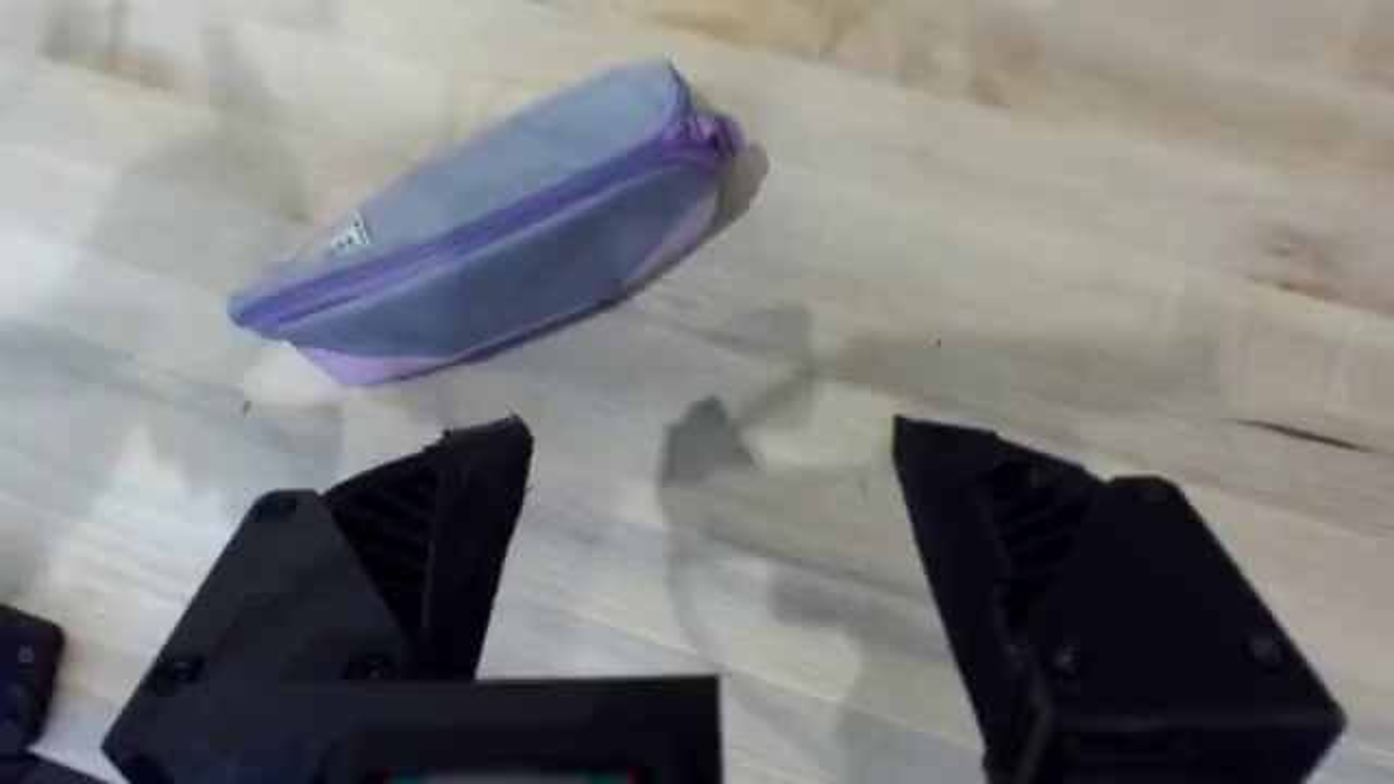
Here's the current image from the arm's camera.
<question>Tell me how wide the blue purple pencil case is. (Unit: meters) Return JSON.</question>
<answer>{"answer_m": 0.086}</answer>
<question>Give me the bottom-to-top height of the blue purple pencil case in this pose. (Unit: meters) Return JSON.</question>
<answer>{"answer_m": 0.093}</answer>
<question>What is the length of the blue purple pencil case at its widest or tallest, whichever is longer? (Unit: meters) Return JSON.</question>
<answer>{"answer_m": 0.196}</answer>
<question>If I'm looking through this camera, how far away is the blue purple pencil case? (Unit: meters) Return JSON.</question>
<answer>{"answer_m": 0.296}</answer>
